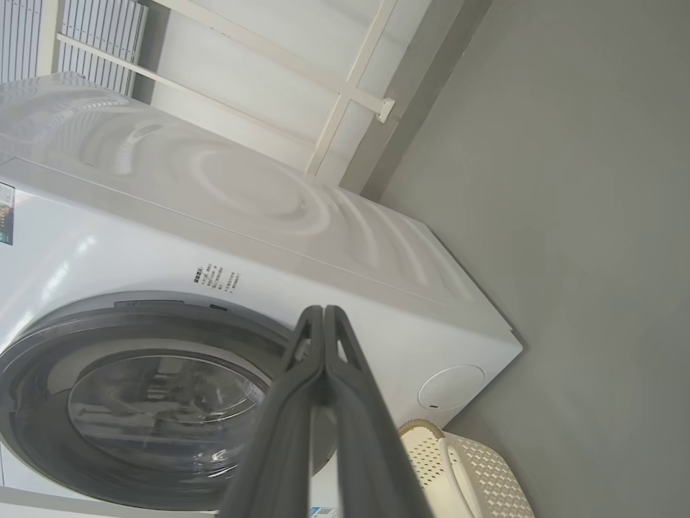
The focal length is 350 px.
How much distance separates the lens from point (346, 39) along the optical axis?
3.938ft

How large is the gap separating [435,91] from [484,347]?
0.883 m

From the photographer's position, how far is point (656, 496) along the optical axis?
367 millimetres

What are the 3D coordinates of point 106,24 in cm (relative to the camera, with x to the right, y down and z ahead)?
(-76.3, -75.4, 109.7)

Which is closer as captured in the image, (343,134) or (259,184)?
(259,184)

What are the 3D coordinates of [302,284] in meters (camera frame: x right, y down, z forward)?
(-0.053, 0.030, 0.420)

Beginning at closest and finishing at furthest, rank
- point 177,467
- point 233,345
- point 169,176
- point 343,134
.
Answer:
point 233,345 < point 169,176 < point 177,467 < point 343,134

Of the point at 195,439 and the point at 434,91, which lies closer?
the point at 195,439

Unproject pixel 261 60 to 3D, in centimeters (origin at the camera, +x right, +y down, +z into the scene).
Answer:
(-28.4, -66.1, 120.1)

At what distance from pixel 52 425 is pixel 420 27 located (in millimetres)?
1470

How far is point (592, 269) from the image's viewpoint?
532 mm

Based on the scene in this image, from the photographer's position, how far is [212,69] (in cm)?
119.3

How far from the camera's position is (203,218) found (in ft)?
1.384

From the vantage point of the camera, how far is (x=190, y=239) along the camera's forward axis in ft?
1.222

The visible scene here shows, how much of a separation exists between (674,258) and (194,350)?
1.940 feet

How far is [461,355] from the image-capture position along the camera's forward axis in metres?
0.535

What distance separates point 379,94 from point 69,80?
1.012 metres

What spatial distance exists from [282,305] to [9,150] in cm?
33.9

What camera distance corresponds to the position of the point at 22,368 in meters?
0.362

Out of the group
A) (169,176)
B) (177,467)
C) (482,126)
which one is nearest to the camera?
(169,176)

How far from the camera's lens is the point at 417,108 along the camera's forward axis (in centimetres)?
115.9

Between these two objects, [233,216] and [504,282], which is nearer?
[233,216]

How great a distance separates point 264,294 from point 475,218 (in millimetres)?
557
